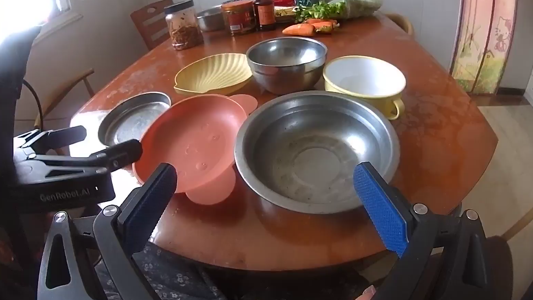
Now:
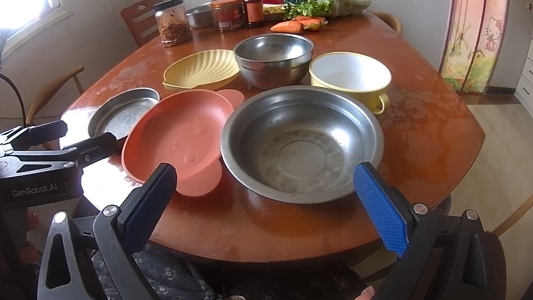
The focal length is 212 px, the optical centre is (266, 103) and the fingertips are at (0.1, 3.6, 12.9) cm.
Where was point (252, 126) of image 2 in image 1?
[266, 133]
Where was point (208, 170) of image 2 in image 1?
[221, 178]
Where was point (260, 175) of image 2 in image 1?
[274, 183]
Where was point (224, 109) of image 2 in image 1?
[237, 115]
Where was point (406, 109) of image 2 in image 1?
[421, 114]
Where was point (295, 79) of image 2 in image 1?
[308, 84]
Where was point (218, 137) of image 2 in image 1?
[231, 143]
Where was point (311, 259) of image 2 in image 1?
[323, 268]
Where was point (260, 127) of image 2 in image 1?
[274, 133]
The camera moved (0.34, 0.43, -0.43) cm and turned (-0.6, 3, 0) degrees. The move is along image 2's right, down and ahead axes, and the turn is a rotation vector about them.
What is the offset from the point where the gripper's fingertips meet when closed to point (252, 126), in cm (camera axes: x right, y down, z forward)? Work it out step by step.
Match in image 1: (266, 133)
Lens distortion: small
Without the rotation = (266, 133) rotated by (0.6, -3, 0) degrees = (255, 131)
Disparity in y = 131 - 126 = 5 px, too small to triangulate
Depth ~ 21.9 cm
Right of the camera = (x - centre x) * depth / focal length = (252 - 266) * 21.9 / 212 = -1.4 cm
Down from the camera = (y - centre y) * depth / focal length = (126 - 103) * 21.9 / 212 = 2.4 cm
From the fingertips = (right, down, depth) - fingertips = (-1.4, 2.4, 21.9) - (0.1, 3.6, 12.9) = (-1.5, -1.2, 9.0) cm
If I closed now, would that point be between the fingertips? no
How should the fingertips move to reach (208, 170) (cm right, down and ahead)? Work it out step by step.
Match in image 1: (221, 178)
Lens distortion: small
Without the rotation = (221, 178) rotated by (0.6, -3, 0) degrees = (209, 176)
Disparity in y = 176 - 170 = 6 px, too small to triangulate
Depth ~ 17.4 cm
Right of the camera ~ -5.1 cm
Down from the camera ~ 5.9 cm
From the fingertips = (right, down, depth) - fingertips = (-5.1, 5.9, 17.4) - (0.1, 3.6, 12.9) = (-5.2, 2.3, 4.5) cm
If I closed now, would that point be between the fingertips? no
